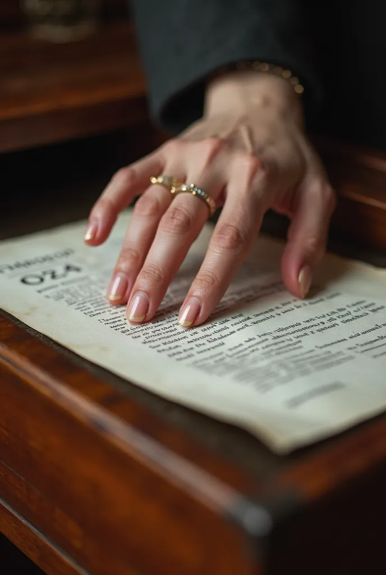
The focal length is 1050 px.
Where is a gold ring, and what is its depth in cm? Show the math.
Location: (198, 195)
Edges: (179, 185), (215, 206)
Span in the image = √((215 − 179)² + (206 − 185)²) = 42 px
Physical span ≈ 2.0 cm
Depth = focal length × physical span ÷ span in the image = 1050 × 2.0 ÷ 42 = 50.0 cm
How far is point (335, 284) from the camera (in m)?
0.491
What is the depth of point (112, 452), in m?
0.363
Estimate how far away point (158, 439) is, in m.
0.357
